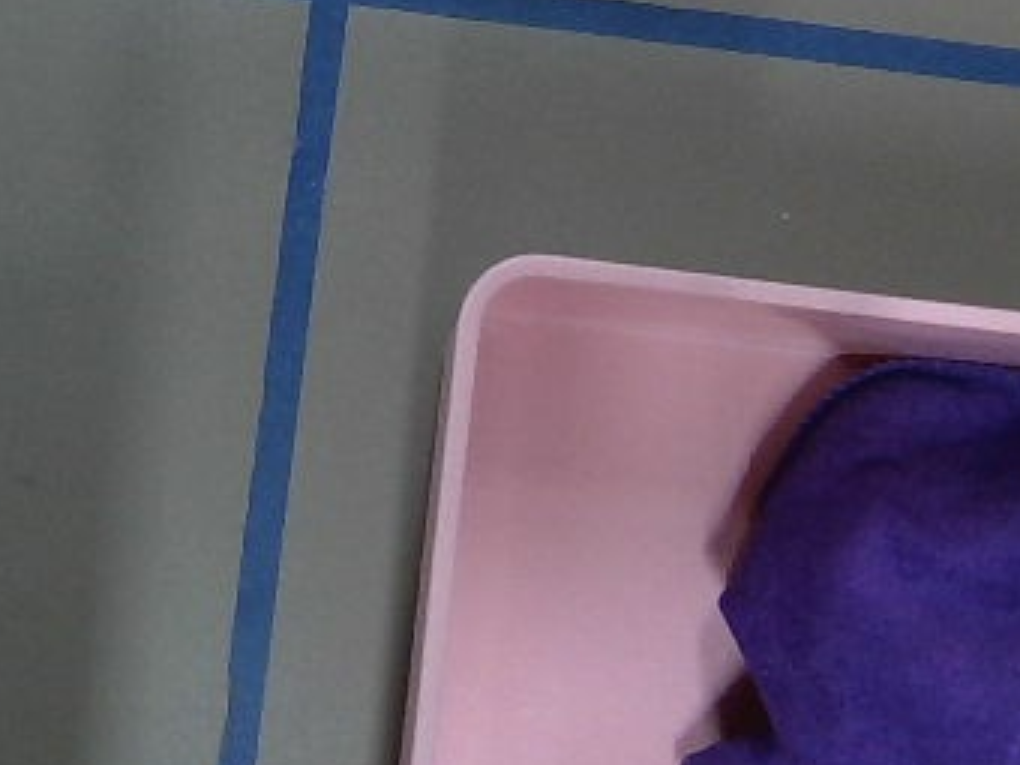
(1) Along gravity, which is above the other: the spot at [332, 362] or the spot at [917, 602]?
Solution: spot at [917, 602]
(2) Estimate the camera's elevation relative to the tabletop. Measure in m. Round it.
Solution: 0.36
